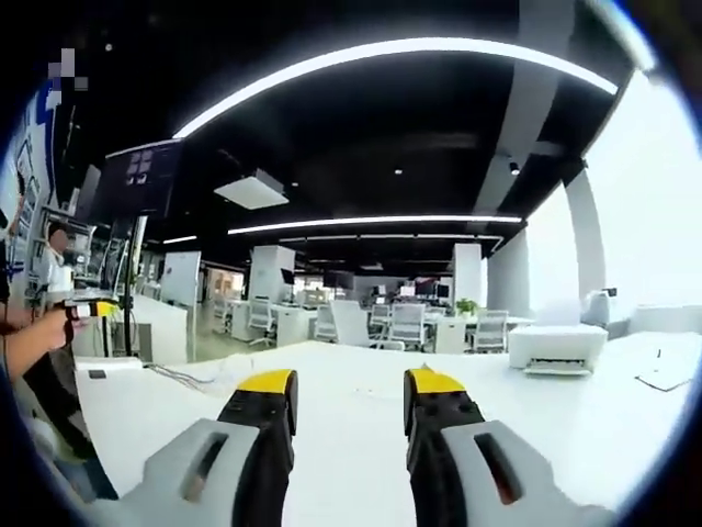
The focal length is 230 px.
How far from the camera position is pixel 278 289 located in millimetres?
5234

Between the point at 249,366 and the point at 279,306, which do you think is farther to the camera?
the point at 279,306

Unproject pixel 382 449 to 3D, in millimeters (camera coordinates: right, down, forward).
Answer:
(52, 297, 287)

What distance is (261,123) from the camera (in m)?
2.145

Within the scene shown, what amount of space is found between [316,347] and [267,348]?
312.9 centimetres

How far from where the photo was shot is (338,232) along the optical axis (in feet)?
16.597

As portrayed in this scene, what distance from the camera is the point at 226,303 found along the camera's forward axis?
429.8 cm

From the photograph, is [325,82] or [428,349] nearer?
[325,82]

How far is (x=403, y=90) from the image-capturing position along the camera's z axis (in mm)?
1673

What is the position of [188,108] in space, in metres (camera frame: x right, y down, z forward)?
(-1.791, -1.753, 1.604)

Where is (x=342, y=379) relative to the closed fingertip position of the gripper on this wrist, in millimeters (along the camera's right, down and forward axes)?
(-35, 286, 518)

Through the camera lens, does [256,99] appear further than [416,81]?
Yes

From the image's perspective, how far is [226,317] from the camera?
425.1 centimetres

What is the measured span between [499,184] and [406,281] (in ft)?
10.627

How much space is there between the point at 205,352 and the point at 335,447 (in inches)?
131.24

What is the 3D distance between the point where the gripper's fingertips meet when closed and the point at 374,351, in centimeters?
100.0

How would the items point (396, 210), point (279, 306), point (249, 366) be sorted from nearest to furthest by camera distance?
point (249, 366), point (279, 306), point (396, 210)

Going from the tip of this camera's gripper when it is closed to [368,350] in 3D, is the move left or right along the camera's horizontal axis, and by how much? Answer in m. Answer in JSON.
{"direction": "right", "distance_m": 0.073}

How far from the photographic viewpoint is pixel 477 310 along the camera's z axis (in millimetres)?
3322

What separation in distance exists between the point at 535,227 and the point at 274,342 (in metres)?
5.313

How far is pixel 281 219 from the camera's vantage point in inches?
191.21

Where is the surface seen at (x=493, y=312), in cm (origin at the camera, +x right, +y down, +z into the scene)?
(197.3, 62.7, 272.3)

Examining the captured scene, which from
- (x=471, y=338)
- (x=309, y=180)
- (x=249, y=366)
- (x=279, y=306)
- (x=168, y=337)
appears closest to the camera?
(x=249, y=366)

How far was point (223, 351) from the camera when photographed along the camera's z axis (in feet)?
9.759

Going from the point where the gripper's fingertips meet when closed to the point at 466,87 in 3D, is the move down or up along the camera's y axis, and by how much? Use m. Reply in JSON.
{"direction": "up", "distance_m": 1.724}

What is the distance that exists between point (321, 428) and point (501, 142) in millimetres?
2954

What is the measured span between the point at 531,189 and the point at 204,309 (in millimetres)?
7075
